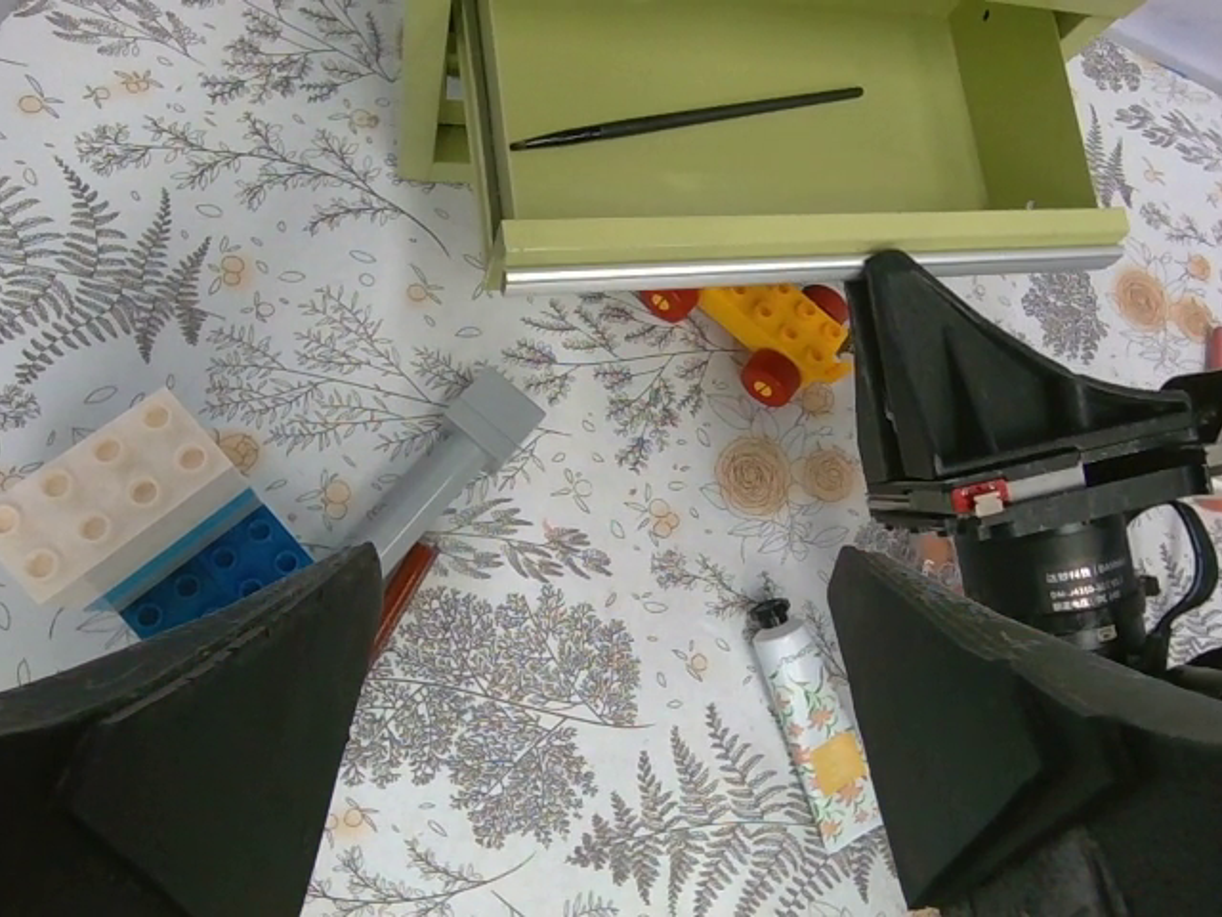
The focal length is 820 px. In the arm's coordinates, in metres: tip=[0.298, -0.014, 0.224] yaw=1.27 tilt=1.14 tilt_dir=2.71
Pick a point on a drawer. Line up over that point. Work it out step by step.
Drawer: pixel (934, 170)
Going straight down, the gripper lands at: (472, 633)
Offset right in the image ≈ 0.185 m
Offset up in the image ≈ 0.200 m
Image right, in the arm's axes = (cos(yaw), sin(yaw)) = (cos(1.27), sin(1.27)) = (0.296, 0.955)
Image up, in the arm's axes = (-sin(yaw), cos(yaw)) = (-0.955, 0.296)
Move = offset right × image right + offset up × image up = 0.185 × (0.296, 0.955) + 0.200 × (-0.955, 0.296) = (-0.136, 0.236) m
Goal = tip + move = (0.298, -0.014) + (-0.136, 0.236) = (0.162, 0.222) m
Length of the move = √((-0.136)² + 0.236²) = 0.272 m
Lined up before the move (within 0.02 m)? 0.272 ≥ 0.02, so no
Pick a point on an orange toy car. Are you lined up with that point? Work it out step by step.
Orange toy car: pixel (781, 319)
Going straight down, the gripper lands at: (472, 633)
Offset right in the image ≈ 0.135 m
Offset up in the image ≈ 0.146 m
Image right, in the arm's axes = (cos(yaw), sin(yaw)) = (cos(1.27), sin(1.27)) = (0.296, 0.955)
Image up, in the arm's axes = (-sin(yaw), cos(yaw)) = (-0.955, 0.296)
Move = offset right × image right + offset up × image up = 0.135 × (0.296, 0.955) + 0.146 × (-0.955, 0.296) = (-0.099, 0.172) m
Goal = tip + move = (0.298, -0.014) + (-0.099, 0.172) = (0.199, 0.158) m
Length of the move = √((-0.099)² + 0.172²) = 0.198 m
Lined up (within 0.02 m)? 0.198 ≥ 0.02, so no
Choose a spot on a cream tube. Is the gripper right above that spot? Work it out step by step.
Cream tube: pixel (816, 725)
Going straight down, the gripper lands at: (472, 633)
Offset right in the image ≈ 0.152 m
Offset up in the image ≈ -0.039 m
Image right, in the arm's axes = (cos(yaw), sin(yaw)) = (cos(1.27), sin(1.27)) = (0.296, 0.955)
Image up, in the arm's axes = (-sin(yaw), cos(yaw)) = (-0.955, 0.296)
Move = offset right × image right + offset up × image up = 0.152 × (0.296, 0.955) + (-0.039) × (-0.955, 0.296) = (0.082, 0.134) m
Goal = tip + move = (0.298, -0.014) + (0.082, 0.134) = (0.380, 0.120) m
Length of the move = √(0.082² + 0.134²) = 0.157 m
Lined up (within 0.02 m)? 0.157 ≥ 0.02, so no
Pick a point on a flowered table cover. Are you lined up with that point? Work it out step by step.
Flowered table cover: pixel (163, 230)
Going straight down, the gripper lands at: (472, 633)
Offset right in the image ≈ -0.139 m
Offset up in the image ≈ 0.166 m
Image right, in the arm's axes = (cos(yaw), sin(yaw)) = (cos(1.27), sin(1.27)) = (0.296, 0.955)
Image up, in the arm's axes = (-sin(yaw), cos(yaw)) = (-0.955, 0.296)
Move = offset right × image right + offset up × image up = -0.139 × (0.296, 0.955) + 0.166 × (-0.955, 0.296) = (-0.200, -0.084) m
Goal = tip + move = (0.298, -0.014) + (-0.200, -0.084) = (0.098, -0.098) m
Length of the move = √((-0.200)² + (-0.084)²) = 0.217 m
Lined up (within 0.02 m)? 0.217 ≥ 0.02, so no
